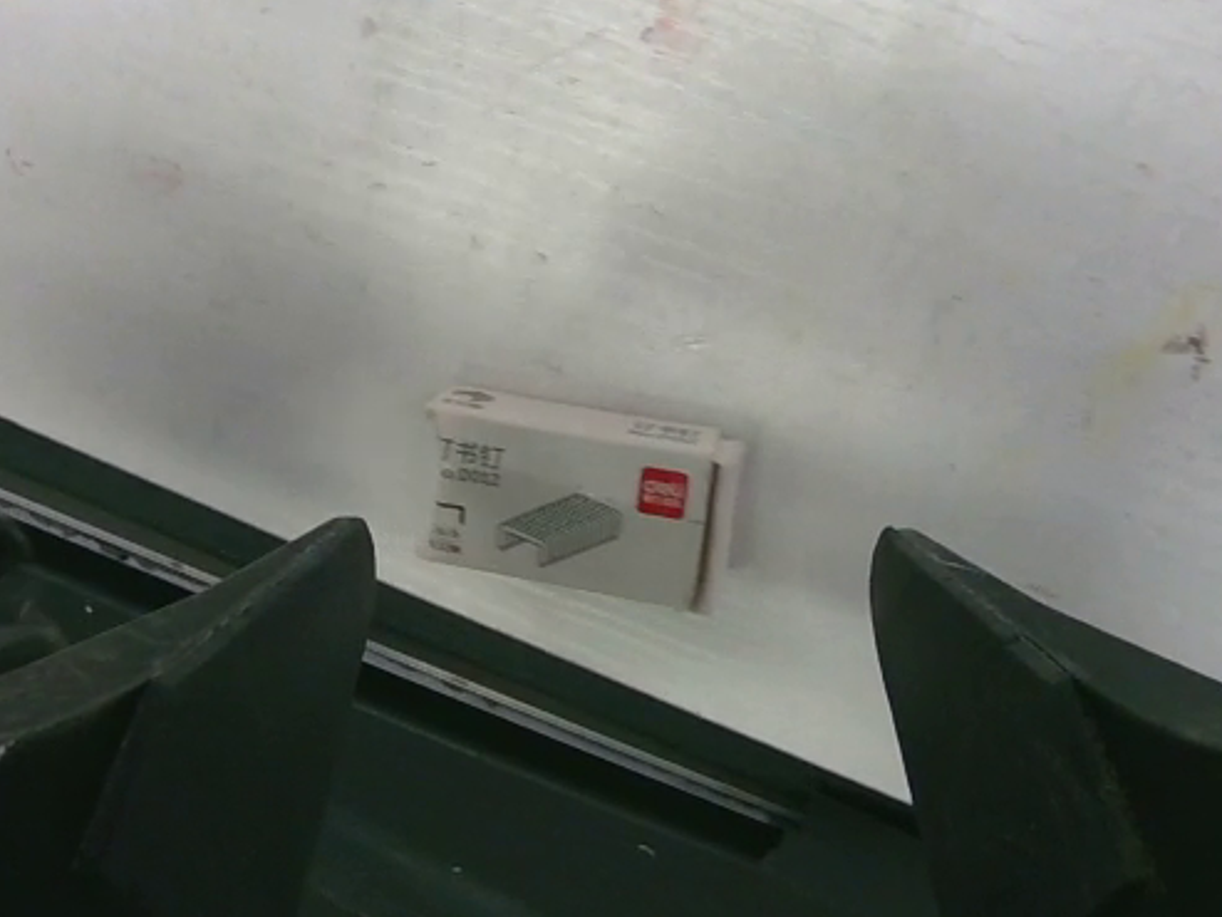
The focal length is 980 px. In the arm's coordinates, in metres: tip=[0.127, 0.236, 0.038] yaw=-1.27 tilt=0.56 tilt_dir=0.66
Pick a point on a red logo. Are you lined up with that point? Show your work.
Red logo: at (663, 487)
Spot straight below the gripper: (648, 489)
Error right in the picture: about 0.002 m
Error up in the picture: about 0.000 m
Picture right, in the arm's axes = (cos(yaw), sin(yaw)) = (cos(-1.27), sin(-1.27)) = (0.296, -0.955)
Picture up, in the arm's axes = (-sin(yaw), cos(yaw)) = (0.955, 0.296)
Move = error right * picture right + error up * picture up = 0.002 * (0.296, -0.955) + 0.000 * (0.955, 0.296) = (0.001, -0.002) m
New position = tip + move = (0.127, 0.236) + (0.001, -0.002) = (0.128, 0.234) m
Length of the move = sqrt(0.001^2 + (-0.002)^2) = 0.002 m
Lined up (within 0.02 m)? 0.002 < 0.02, so yes
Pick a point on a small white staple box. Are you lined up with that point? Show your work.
Small white staple box: at (553, 491)
Spot straight below the gripper: (648, 489)
Error right in the picture: about -0.017 m
Error up in the picture: about -0.002 m
Picture right, in the arm's axes = (cos(yaw), sin(yaw)) = (cos(-1.27), sin(-1.27)) = (0.296, -0.955)
Picture up, in the arm's axes = (-sin(yaw), cos(yaw)) = (0.955, 0.296)
Move = error right * picture right + error up * picture up = -0.017 * (0.296, -0.955) + (-0.002) * (0.955, 0.296) = (-0.007, 0.016) m
New position = tip + move = (0.127, 0.236) + (-0.007, 0.016) = (0.120, 0.252) m
Length of the move = sqrt((-0.007)^2 + 0.016^2) = 0.017 m
Lined up (within 0.02 m)? 0.017 < 0.02, so yes
